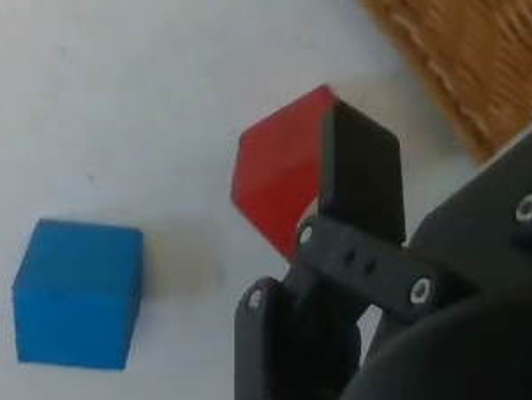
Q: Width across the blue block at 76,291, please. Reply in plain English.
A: The real width of the blue block at 76,291 is roughly 57mm.
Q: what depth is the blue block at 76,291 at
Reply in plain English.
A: The picture puts the blue block at 76,291 at a depth of 479mm.
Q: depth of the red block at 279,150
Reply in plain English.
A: The camera is separated from the red block at 279,150 by 449mm.
